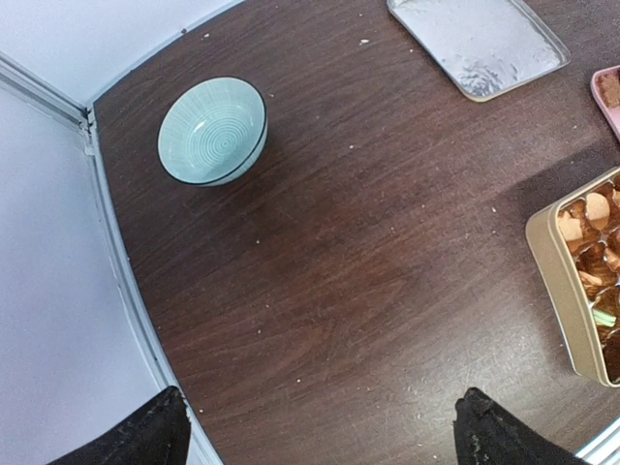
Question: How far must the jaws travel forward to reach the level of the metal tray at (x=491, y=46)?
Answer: 31.2 centimetres

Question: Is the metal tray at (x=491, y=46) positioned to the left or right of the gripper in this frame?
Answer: right

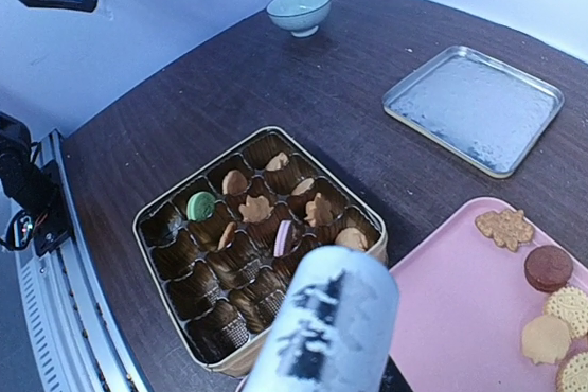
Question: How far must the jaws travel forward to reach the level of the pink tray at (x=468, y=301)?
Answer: 14.4 centimetres

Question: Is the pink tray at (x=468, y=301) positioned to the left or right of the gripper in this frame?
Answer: right

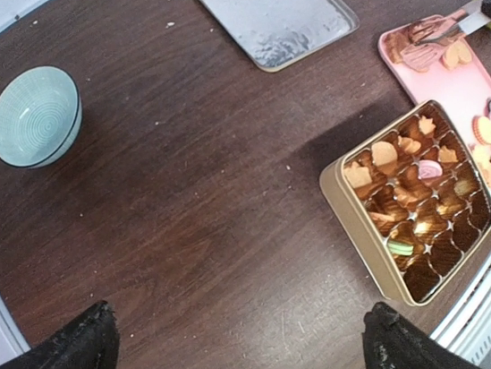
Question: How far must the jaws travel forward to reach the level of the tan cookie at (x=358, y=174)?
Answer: 20.6 centimetres

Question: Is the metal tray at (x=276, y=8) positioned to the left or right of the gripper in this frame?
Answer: right

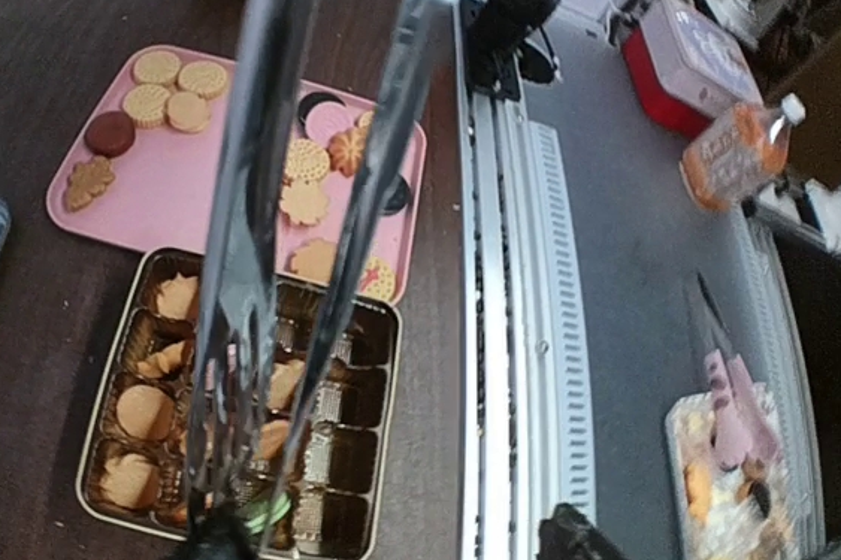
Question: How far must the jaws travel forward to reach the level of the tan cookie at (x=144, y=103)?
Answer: 36.1 centimetres

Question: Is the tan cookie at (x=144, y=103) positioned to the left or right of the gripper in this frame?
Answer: left

